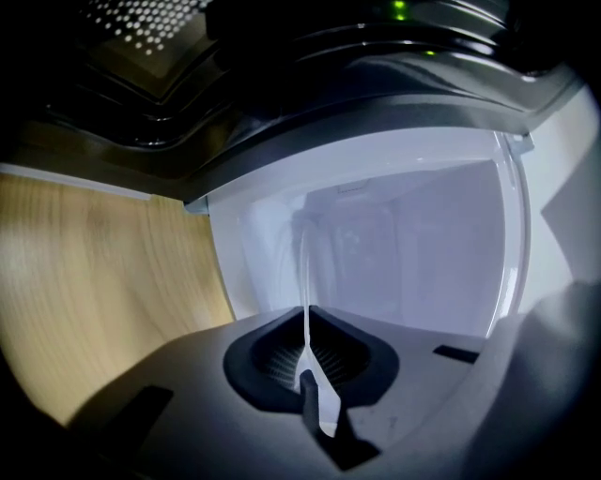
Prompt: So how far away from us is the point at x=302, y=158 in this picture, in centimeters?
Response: 7.1 cm

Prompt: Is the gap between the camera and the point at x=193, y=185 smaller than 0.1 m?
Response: yes

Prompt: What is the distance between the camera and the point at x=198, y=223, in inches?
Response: 4.1 in

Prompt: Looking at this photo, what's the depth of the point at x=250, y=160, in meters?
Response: 0.060 m

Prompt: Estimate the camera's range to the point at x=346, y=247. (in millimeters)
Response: 331 mm

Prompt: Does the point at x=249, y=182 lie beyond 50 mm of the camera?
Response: yes

